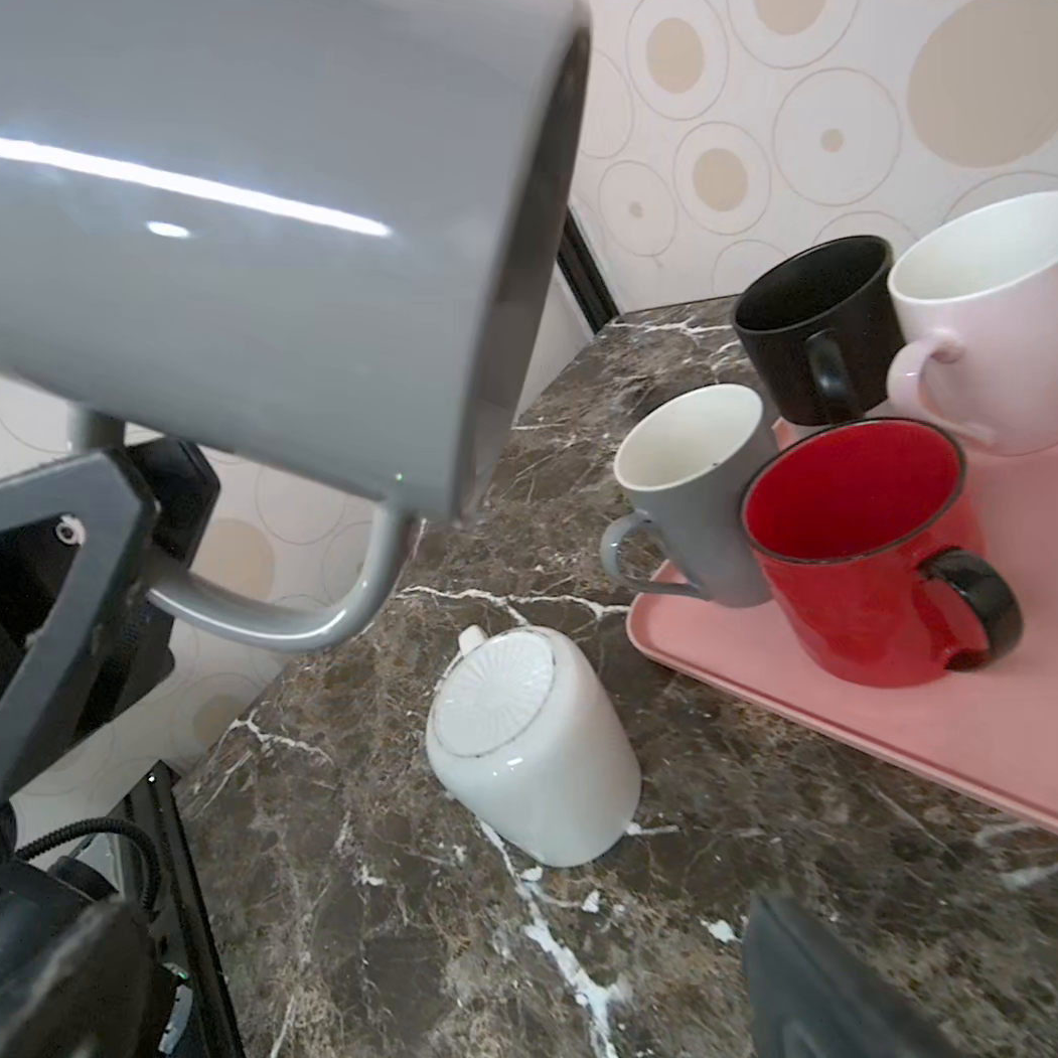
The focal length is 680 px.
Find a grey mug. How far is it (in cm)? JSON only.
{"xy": [682, 452], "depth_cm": 39.6}
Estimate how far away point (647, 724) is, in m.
0.38
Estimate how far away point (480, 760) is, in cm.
31.2
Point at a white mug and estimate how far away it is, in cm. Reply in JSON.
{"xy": [527, 745], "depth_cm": 30.4}
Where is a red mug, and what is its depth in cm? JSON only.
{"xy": [857, 514], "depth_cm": 33.5}
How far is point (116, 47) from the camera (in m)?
0.09
